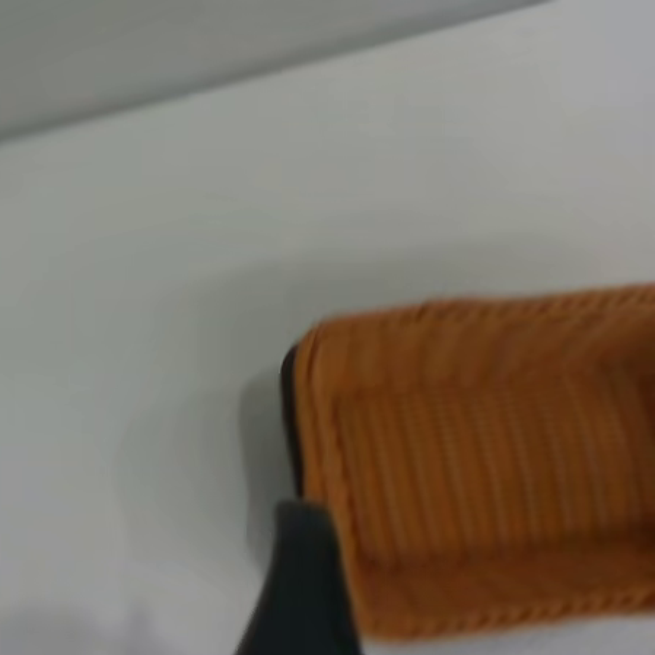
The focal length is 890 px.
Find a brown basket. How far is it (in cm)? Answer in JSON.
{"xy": [480, 454], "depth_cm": 61.6}
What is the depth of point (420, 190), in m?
0.754
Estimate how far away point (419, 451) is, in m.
0.612
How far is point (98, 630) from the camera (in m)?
0.622
